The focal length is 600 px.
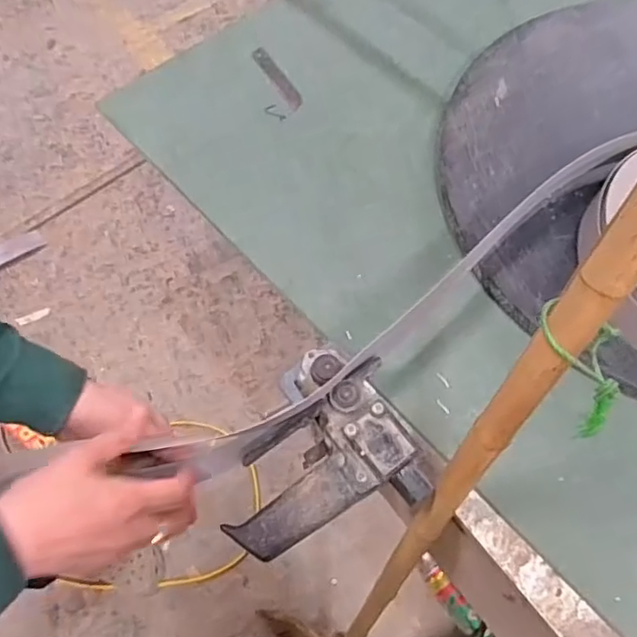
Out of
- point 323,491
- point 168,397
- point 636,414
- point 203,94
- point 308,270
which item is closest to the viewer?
point 323,491

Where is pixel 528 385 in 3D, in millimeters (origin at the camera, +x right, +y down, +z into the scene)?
(109, 35, 312)

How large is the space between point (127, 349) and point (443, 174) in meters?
0.968

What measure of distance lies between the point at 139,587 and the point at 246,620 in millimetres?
207

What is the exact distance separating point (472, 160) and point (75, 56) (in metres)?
1.538

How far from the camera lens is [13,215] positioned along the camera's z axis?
147.8 cm

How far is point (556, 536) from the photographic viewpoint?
46.8cm

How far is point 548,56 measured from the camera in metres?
0.651

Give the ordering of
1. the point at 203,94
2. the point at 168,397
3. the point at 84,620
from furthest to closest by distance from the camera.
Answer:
1. the point at 168,397
2. the point at 84,620
3. the point at 203,94

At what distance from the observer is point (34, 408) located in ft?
1.428

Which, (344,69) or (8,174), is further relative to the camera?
(8,174)

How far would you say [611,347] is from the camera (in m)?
0.511

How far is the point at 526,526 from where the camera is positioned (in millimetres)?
474

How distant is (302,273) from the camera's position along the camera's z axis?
22.28 inches

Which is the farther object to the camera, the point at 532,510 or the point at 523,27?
the point at 523,27

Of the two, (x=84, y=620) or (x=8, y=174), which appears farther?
(x=8, y=174)

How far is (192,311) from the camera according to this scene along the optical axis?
138.9 centimetres

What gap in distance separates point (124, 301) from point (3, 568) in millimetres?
1100

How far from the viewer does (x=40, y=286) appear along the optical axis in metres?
1.393

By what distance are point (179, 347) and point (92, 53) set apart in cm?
97.7

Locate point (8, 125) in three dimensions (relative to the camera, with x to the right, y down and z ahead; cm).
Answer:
(-82.3, -51.2, 159.3)

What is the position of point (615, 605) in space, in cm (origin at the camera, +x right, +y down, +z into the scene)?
(22.1, 21.4, 44.7)

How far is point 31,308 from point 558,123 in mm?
1186
